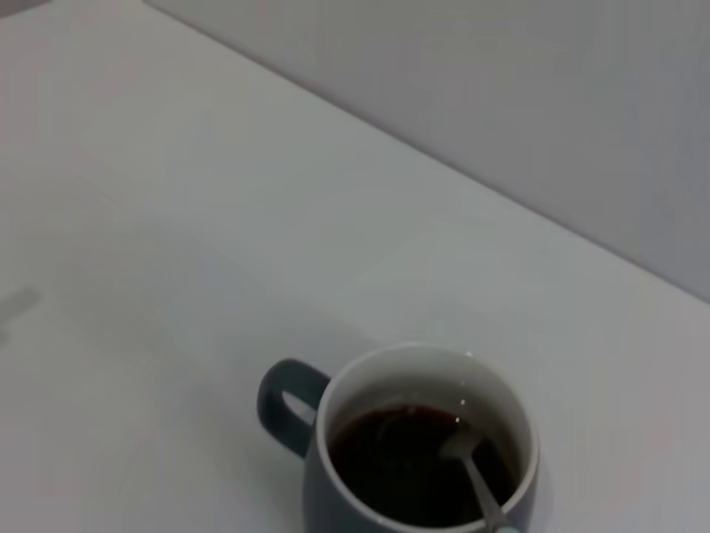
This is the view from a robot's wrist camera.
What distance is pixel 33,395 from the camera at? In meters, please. 0.338
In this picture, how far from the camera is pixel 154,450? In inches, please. 12.6
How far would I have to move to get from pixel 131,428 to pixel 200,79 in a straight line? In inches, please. 12.4
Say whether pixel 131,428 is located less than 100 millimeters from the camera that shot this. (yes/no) no
